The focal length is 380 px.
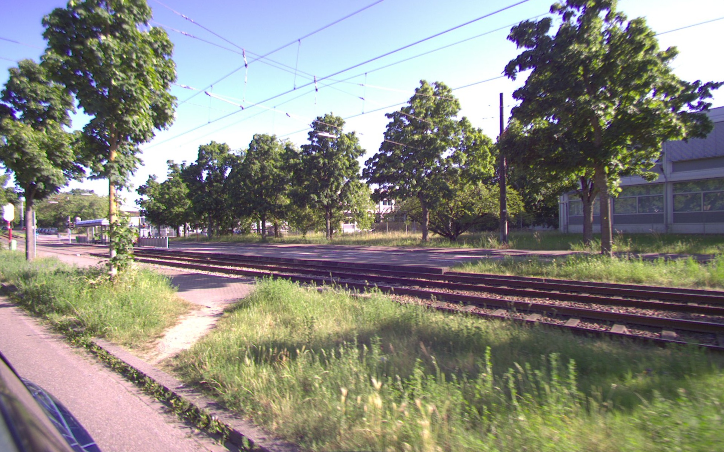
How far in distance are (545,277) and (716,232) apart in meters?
27.5

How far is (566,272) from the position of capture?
11133 mm

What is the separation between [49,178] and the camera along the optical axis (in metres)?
13.5

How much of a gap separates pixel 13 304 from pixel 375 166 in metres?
26.4

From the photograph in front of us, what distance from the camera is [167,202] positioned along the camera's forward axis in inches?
2538

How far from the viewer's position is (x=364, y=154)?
39.2 m

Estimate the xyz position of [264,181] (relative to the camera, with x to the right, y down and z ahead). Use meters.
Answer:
(-10.94, -5.00, 44.54)

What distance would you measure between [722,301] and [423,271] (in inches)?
302

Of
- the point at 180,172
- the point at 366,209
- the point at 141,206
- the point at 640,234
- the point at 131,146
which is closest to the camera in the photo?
the point at 131,146

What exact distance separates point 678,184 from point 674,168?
4.31 ft

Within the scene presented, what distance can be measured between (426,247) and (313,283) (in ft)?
60.3

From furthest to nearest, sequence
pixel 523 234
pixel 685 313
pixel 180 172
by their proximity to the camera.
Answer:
pixel 180 172
pixel 523 234
pixel 685 313

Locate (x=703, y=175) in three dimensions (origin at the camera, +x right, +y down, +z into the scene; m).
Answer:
(26.41, -3.63, 28.67)

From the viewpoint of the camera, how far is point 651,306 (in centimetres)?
760

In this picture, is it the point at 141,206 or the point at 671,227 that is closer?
the point at 671,227

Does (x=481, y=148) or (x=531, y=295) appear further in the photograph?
(x=481, y=148)

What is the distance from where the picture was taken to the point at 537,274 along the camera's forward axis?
38.1ft

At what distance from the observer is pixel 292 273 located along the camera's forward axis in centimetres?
1469

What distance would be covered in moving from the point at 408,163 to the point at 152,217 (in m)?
59.0

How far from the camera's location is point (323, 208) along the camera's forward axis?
43.6 metres

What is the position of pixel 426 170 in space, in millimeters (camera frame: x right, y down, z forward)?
(5500, -4131, 29483)

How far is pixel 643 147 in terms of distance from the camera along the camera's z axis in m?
10.9

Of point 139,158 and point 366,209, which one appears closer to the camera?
point 139,158
